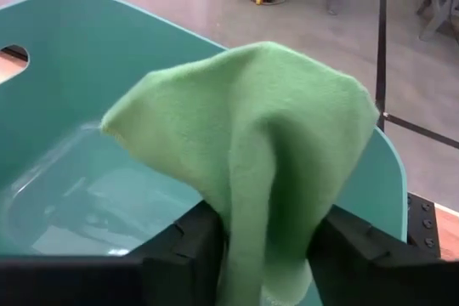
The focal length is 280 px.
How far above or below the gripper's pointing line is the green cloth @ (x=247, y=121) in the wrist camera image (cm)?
Nudge it 3.8 cm up.
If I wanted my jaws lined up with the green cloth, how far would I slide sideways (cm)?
Best guess: 0.8 cm to the left.
